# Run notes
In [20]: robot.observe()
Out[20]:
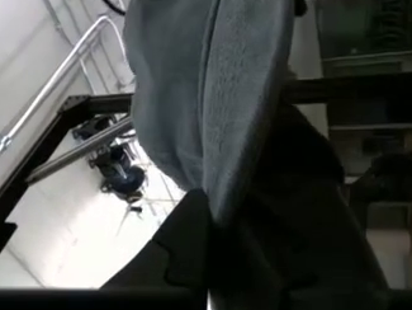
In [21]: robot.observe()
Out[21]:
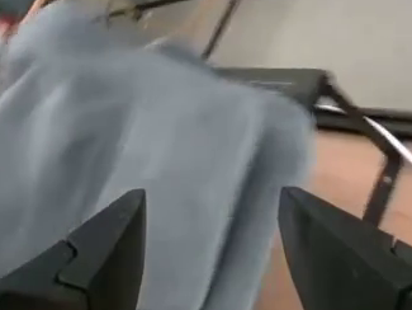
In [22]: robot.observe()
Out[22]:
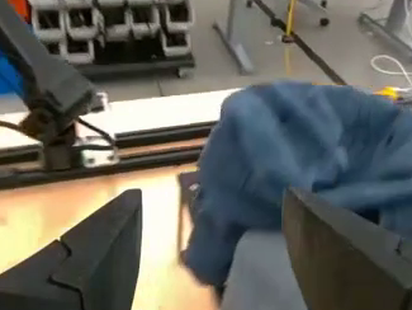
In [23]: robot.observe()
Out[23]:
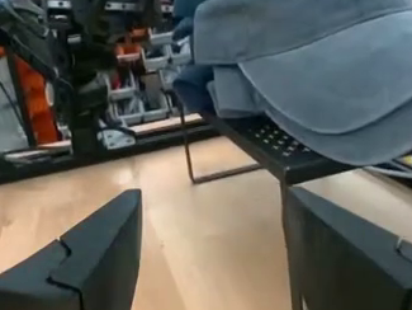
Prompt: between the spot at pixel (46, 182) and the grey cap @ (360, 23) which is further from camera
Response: The spot at pixel (46, 182).

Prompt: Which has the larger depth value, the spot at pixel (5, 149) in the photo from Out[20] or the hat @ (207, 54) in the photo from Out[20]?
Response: The spot at pixel (5, 149) in the photo from Out[20].

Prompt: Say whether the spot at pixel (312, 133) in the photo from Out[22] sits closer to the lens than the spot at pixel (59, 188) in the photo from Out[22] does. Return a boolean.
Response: True

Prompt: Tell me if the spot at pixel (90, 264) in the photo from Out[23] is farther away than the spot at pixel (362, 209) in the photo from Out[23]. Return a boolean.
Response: False

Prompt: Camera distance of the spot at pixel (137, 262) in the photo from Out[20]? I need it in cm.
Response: 6.6 cm.

